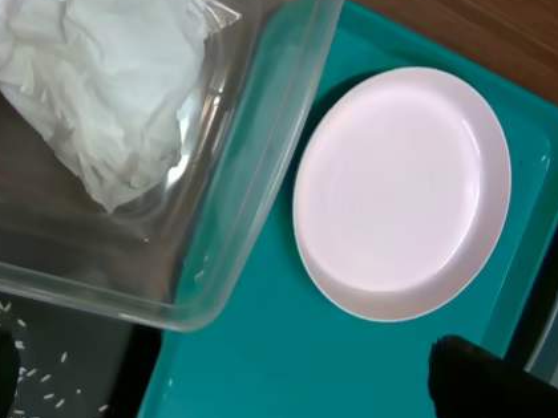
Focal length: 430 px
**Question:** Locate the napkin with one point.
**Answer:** (77, 51)

